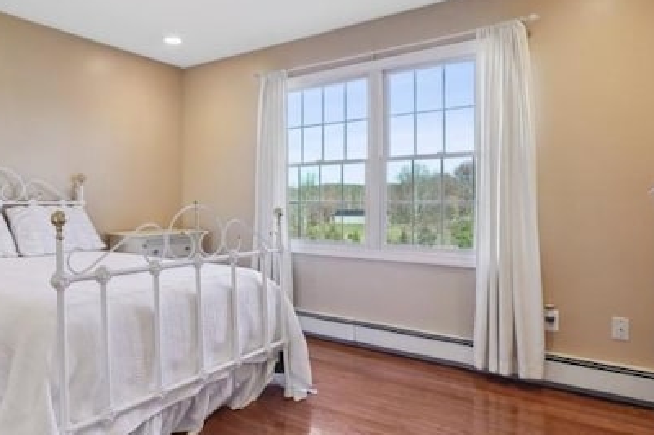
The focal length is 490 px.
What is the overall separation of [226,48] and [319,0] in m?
1.21

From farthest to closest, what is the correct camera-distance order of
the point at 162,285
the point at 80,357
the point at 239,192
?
the point at 239,192, the point at 162,285, the point at 80,357

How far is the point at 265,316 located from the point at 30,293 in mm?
1206

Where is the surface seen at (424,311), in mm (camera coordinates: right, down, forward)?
(652, 651, 3514)

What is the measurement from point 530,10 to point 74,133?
339 centimetres

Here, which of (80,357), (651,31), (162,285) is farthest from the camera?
(651,31)

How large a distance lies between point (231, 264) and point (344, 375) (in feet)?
3.81

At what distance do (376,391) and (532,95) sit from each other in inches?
77.9

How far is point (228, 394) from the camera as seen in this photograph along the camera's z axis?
2.51 meters

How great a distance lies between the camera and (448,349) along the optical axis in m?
3.40

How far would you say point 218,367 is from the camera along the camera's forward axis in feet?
7.72

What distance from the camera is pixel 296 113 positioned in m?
4.15

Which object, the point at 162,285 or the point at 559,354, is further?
the point at 559,354

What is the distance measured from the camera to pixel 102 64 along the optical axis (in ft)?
13.0

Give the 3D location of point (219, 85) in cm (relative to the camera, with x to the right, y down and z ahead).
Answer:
(-103, -125, 449)

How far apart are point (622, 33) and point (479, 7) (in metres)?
0.81

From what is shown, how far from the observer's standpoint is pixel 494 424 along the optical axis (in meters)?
2.55

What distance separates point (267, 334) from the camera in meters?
2.70

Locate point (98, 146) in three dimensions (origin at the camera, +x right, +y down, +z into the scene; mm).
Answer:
(-1957, -608, 3938)

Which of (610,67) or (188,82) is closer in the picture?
(610,67)

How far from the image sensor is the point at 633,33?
2.86 m

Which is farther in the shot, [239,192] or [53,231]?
[239,192]

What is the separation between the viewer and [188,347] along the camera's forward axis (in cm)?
222
